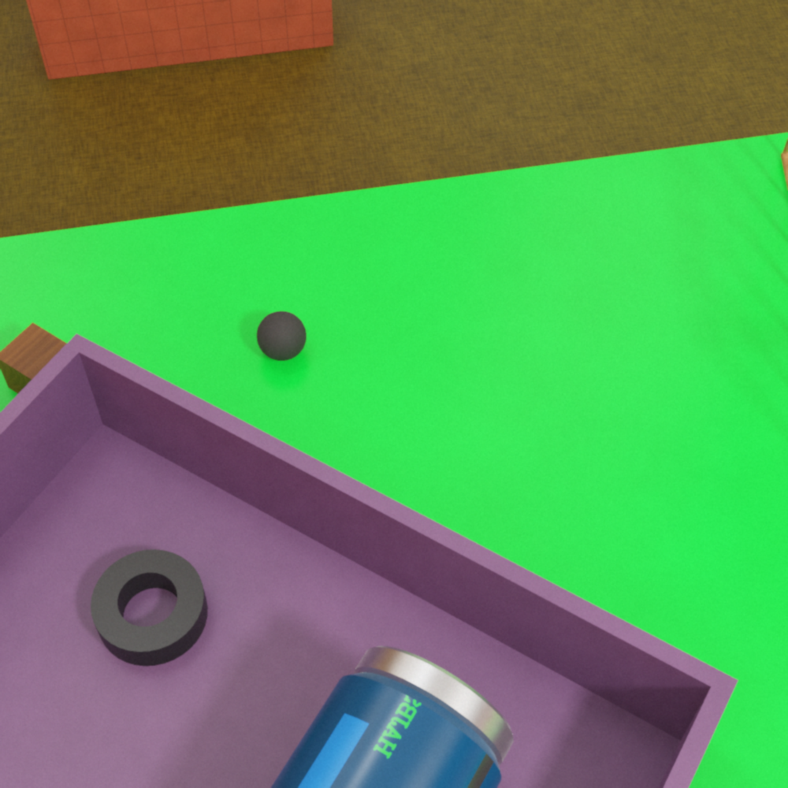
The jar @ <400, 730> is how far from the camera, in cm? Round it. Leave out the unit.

52

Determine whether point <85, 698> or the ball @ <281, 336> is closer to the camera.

point <85, 698>

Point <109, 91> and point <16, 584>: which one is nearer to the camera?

point <16, 584>

